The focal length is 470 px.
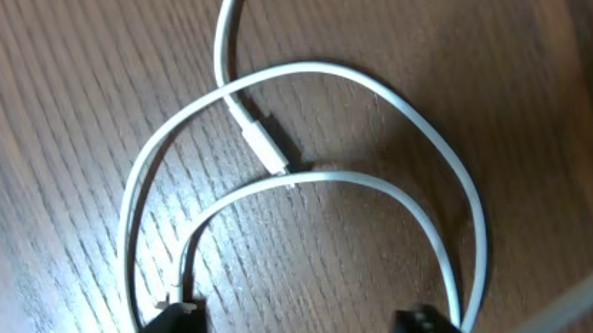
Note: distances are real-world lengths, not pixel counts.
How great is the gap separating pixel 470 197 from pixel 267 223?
0.215 ft

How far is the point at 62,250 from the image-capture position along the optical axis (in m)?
0.168

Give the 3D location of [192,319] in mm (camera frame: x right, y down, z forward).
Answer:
(-20, 29, 87)

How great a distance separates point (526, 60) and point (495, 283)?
0.070 m

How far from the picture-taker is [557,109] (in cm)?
13.8

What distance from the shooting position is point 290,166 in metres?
0.152

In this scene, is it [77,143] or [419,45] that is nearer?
[419,45]

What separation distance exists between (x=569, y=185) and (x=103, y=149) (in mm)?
152

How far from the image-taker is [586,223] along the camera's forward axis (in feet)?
0.461

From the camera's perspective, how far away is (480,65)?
13.9 centimetres

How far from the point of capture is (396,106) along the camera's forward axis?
0.471 ft

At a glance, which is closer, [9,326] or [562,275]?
[562,275]

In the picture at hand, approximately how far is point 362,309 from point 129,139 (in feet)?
0.319

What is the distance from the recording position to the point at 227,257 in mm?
159

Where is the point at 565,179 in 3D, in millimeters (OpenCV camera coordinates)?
(82, 4, 140)

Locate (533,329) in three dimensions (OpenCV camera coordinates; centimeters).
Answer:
(7.6, 5.2, 14.6)

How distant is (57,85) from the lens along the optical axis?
0.525ft

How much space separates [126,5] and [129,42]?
1.2 cm

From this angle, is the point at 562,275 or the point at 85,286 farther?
the point at 85,286

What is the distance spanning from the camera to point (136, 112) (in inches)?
6.19

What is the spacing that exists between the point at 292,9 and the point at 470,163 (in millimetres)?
74
